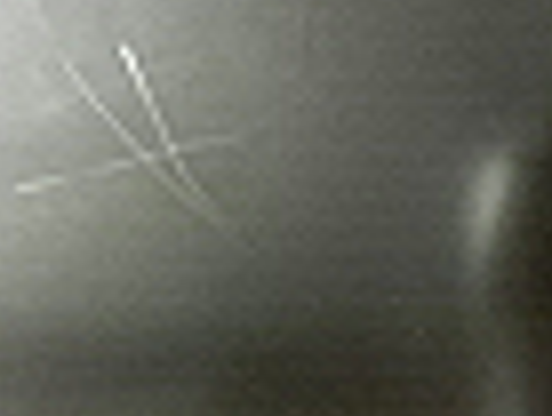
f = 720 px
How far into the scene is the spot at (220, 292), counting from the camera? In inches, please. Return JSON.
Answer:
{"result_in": 6.9}
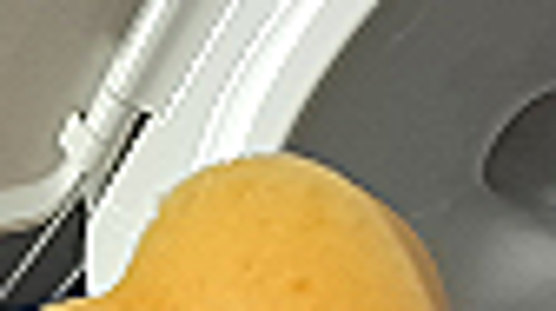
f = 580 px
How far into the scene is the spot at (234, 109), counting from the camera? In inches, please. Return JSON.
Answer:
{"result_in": 9.4}
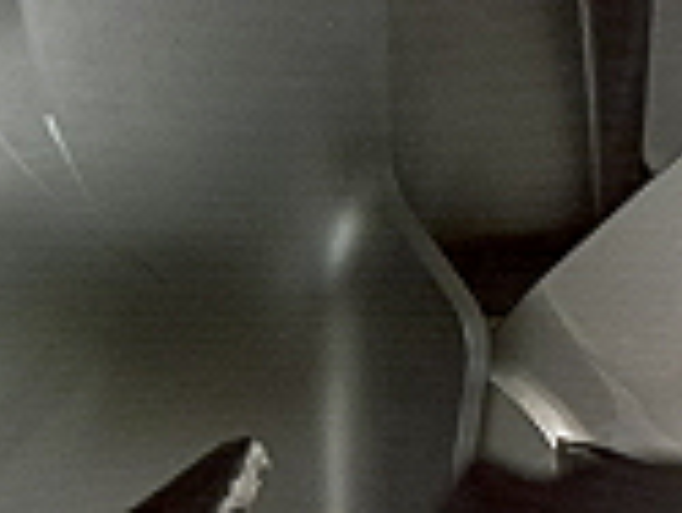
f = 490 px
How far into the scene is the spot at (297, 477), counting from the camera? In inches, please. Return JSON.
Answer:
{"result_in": 7.5}
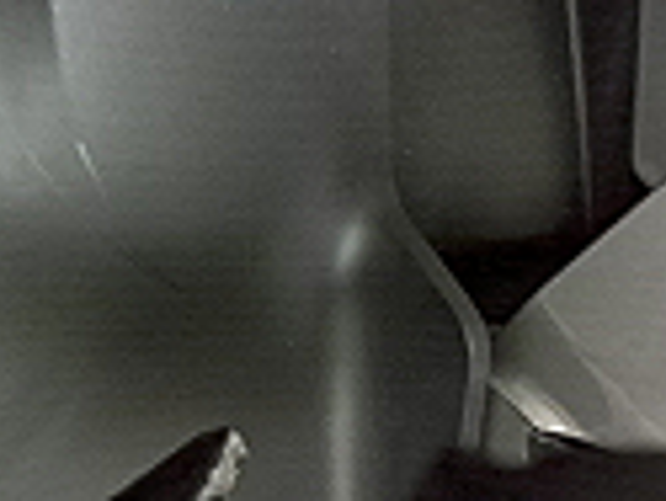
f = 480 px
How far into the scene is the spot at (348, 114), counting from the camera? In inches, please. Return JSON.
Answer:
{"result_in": 7.4}
